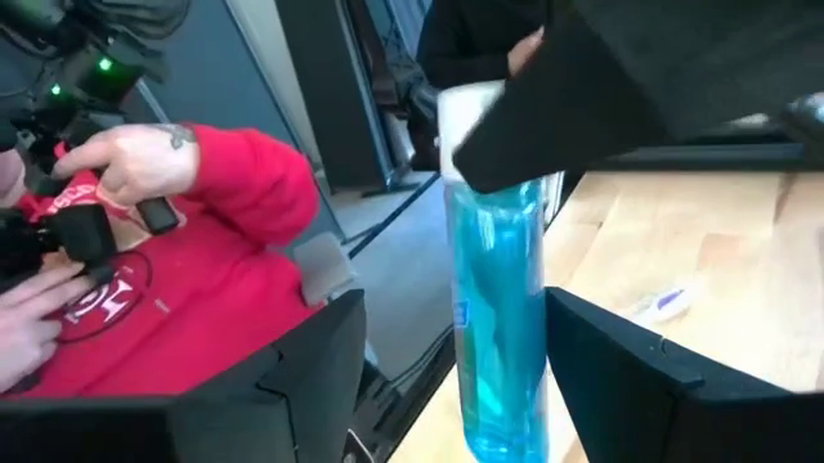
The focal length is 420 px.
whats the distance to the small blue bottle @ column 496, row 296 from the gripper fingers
0.028 metres.
